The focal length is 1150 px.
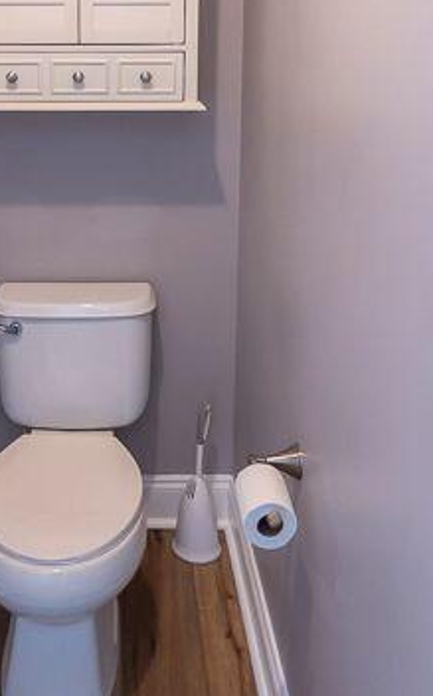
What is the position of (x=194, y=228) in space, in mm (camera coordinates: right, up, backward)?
(-57, 304, -2936)

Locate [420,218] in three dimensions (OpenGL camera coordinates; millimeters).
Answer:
(206, 132, -1199)

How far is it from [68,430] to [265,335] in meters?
0.63

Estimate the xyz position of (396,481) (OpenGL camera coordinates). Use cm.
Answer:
(20, -15, -129)

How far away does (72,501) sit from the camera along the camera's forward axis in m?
2.24

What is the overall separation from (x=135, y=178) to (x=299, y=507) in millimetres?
1233

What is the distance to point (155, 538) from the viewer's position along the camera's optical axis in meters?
3.07

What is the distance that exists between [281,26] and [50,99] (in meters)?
0.66

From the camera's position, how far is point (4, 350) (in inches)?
108

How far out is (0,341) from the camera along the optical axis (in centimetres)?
274

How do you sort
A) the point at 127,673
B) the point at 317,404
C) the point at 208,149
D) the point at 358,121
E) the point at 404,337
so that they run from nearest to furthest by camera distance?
the point at 404,337 → the point at 358,121 → the point at 317,404 → the point at 127,673 → the point at 208,149

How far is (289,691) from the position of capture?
2.04 m

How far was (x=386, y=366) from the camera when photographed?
134cm

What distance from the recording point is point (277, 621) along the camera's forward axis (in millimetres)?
2224

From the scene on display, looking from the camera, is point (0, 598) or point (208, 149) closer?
point (0, 598)

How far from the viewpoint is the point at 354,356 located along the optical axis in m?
1.51

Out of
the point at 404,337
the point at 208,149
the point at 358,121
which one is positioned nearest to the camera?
the point at 404,337

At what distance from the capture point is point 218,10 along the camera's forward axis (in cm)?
282

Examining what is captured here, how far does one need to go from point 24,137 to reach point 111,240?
34 cm

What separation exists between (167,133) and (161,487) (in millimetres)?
939

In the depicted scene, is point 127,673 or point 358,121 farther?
point 127,673

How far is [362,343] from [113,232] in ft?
5.09

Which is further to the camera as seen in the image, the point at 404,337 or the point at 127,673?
the point at 127,673
